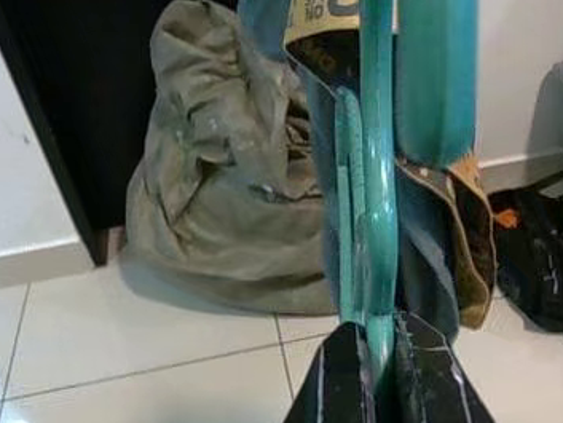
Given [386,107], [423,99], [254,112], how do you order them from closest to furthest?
[423,99] → [386,107] → [254,112]

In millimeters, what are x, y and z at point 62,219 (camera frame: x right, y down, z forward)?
(-418, 16, 1294)

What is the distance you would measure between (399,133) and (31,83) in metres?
1.174

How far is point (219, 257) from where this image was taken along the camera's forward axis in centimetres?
115.9

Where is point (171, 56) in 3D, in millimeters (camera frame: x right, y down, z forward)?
(-177, -256, 1105)

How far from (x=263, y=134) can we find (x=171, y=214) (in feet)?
0.778

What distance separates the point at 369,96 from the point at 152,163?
1121mm

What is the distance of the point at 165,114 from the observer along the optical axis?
116.2cm

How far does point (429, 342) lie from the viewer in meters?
0.089

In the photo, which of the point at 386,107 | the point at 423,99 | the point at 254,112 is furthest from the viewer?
the point at 254,112

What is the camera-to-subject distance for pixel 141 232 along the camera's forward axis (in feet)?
3.926

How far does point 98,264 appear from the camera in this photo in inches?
53.48

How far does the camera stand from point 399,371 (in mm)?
87

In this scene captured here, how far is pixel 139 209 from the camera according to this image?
120.3 cm

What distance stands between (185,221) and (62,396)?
1.212 ft

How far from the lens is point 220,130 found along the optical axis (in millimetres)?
1071

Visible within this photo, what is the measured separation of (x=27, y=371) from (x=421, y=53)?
124.5 cm

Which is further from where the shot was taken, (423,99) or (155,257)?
(155,257)

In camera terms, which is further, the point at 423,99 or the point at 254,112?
the point at 254,112

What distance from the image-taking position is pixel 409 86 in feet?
0.237

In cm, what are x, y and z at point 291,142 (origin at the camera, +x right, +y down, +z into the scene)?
(2.1, -11.8, 111.5)

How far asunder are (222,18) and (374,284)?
1126 millimetres
